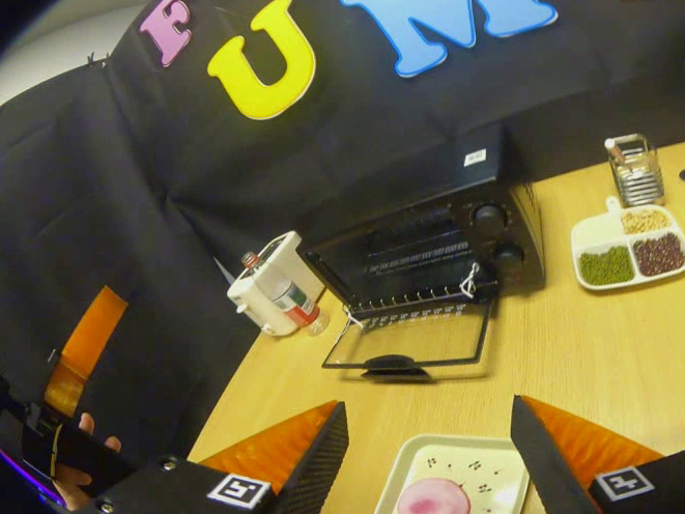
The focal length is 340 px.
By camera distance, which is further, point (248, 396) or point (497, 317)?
point (248, 396)

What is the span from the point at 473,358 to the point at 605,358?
0.144 m

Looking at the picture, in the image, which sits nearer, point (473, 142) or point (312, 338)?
point (473, 142)

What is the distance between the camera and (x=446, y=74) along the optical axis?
0.507 meters

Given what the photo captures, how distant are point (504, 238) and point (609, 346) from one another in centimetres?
18.7

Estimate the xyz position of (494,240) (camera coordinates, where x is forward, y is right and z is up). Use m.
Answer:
(0.362, 0.178, 0.023)

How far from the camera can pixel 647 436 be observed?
0.147m

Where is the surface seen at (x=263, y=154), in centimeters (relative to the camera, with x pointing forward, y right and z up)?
(82.7, -21.9, 30.0)

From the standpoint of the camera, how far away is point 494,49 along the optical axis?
43.0cm

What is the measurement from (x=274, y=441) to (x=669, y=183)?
63.6cm

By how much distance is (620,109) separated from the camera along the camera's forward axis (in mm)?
382

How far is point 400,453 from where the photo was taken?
28.7 centimetres

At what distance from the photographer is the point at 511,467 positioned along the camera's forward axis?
0.705 ft

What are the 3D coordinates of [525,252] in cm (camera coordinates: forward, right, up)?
(35.0, 21.5, 0.8)

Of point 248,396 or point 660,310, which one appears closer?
point 660,310

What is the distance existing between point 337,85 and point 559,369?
2.268ft

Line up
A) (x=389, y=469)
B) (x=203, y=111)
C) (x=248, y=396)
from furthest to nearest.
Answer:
1. (x=203, y=111)
2. (x=248, y=396)
3. (x=389, y=469)

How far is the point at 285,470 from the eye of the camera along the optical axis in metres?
0.086

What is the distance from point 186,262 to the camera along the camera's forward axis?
1.108 metres

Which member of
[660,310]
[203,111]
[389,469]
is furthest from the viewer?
[203,111]

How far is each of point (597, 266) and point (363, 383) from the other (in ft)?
1.214

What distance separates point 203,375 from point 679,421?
1.427 m

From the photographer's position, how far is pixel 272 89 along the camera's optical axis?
2.246 feet
